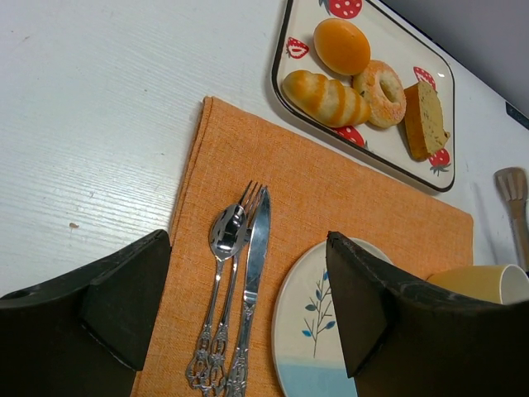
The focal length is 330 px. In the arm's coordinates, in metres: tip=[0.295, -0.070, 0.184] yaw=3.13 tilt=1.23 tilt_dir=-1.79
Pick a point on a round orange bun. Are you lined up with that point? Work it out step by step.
Round orange bun: pixel (342, 47)
Going straight down, the gripper lands at: (158, 266)
Error right in the image ≈ 0.193 m
Error up in the image ≈ 0.281 m
Image right, in the arm's axes = (cos(yaw), sin(yaw)) = (cos(3.13), sin(3.13)) = (-1.000, 0.012)
Image up, in the arm's axes = (-sin(yaw), cos(yaw)) = (-0.012, -1.000)
Move = error right · image right + error up · image up = 0.193 · (-1.000, 0.012) + 0.281 · (-0.012, -1.000) = (-0.196, -0.279) m
Target = tip + move = (0.295, -0.070) + (-0.196, -0.279) = (0.099, -0.349) m
Length of the move = √((-0.196)² + (-0.279)²) = 0.341 m
Lined up (within 0.02 m)? 0.341 ≥ 0.02, so no
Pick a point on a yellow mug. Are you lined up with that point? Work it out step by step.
Yellow mug: pixel (506, 281)
Going straight down, the gripper lands at: (158, 266)
Error right in the image ≈ 0.400 m
Error up in the image ≈ -0.005 m
Image right, in the arm's axes = (cos(yaw), sin(yaw)) = (cos(3.13), sin(3.13)) = (-1.000, 0.012)
Image up, in the arm's axes = (-sin(yaw), cos(yaw)) = (-0.012, -1.000)
Move = error right · image right + error up · image up = 0.400 · (-1.000, 0.012) + (-0.005) · (-0.012, -1.000) = (-0.400, 0.010) m
Target = tip + move = (0.295, -0.070) + (-0.400, 0.010) = (-0.105, -0.060) m
Length of the move = √((-0.400)² + 0.010²) = 0.400 m
Lined up (within 0.02 m)? 0.400 ≥ 0.02, so no
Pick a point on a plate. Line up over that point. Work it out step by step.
Plate: pixel (309, 364)
Going straight down, the gripper lands at: (158, 266)
Error right in the image ≈ 0.159 m
Error up in the image ≈ -0.091 m
Image right, in the arm's axes = (cos(yaw), sin(yaw)) = (cos(3.13), sin(3.13)) = (-1.000, 0.012)
Image up, in the arm's axes = (-sin(yaw), cos(yaw)) = (-0.012, -1.000)
Move = error right · image right + error up · image up = 0.159 · (-1.000, 0.012) + (-0.091) · (-0.012, -1.000) = (-0.158, 0.093) m
Target = tip + move = (0.295, -0.070) + (-0.158, 0.093) = (0.137, 0.023) m
Length of the move = √((-0.158)² + 0.093²) = 0.183 m
Lined up before the move (within 0.02 m)? 0.183 ≥ 0.02, so no
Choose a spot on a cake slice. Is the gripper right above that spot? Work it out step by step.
Cake slice: pixel (426, 136)
Going straight down, the gripper lands at: (158, 266)
Error right in the image ≈ 0.361 m
Error up in the image ≈ 0.203 m
Image right, in the arm's axes = (cos(yaw), sin(yaw)) = (cos(3.13), sin(3.13)) = (-1.000, 0.012)
Image up, in the arm's axes = (-sin(yaw), cos(yaw)) = (-0.012, -1.000)
Move = error right · image right + error up · image up = 0.361 · (-1.000, 0.012) + 0.203 · (-0.012, -1.000) = (-0.363, -0.199) m
Target = tip + move = (0.295, -0.070) + (-0.363, -0.199) = (-0.068, -0.269) m
Length of the move = √((-0.363)² + (-0.199)²) = 0.414 m
Lined up (within 0.02 m)? 0.414 ≥ 0.02, so no
